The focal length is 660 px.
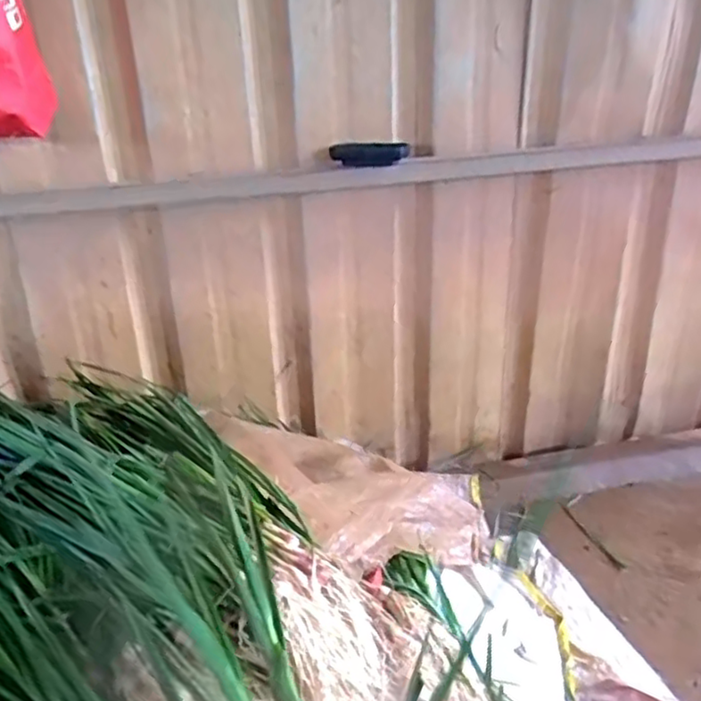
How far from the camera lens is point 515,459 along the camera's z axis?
1296mm

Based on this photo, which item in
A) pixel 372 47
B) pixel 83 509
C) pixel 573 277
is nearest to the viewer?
pixel 83 509

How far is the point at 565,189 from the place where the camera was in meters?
1.09

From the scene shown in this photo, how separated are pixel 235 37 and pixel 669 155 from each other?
2.297 ft

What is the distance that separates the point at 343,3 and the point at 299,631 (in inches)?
32.05

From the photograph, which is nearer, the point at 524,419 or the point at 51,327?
the point at 51,327

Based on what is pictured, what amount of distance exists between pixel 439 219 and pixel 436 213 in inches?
0.53

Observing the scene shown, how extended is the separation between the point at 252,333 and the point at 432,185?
370 millimetres

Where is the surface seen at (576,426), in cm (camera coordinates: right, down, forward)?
(46.9, 15.8, 137.5)

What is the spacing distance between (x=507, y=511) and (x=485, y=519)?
0.162 feet

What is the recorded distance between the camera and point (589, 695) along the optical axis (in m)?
0.84

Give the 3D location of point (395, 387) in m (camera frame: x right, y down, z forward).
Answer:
(0.080, 0.066, 1.179)

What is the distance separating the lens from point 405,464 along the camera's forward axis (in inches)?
48.80

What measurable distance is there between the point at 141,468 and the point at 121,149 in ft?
1.77

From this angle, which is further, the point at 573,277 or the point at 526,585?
the point at 573,277

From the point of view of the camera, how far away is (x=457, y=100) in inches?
39.34

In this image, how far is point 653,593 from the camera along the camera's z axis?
3.323ft

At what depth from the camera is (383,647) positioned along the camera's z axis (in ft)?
1.78

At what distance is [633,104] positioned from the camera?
44.44 inches

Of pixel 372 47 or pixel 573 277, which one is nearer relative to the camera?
pixel 372 47

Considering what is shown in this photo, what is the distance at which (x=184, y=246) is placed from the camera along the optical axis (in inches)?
39.19

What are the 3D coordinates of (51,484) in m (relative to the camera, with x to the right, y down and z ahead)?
(-0.251, 0.113, 0.556)

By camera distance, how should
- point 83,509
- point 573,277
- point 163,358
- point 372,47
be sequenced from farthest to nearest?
point 573,277, point 163,358, point 372,47, point 83,509
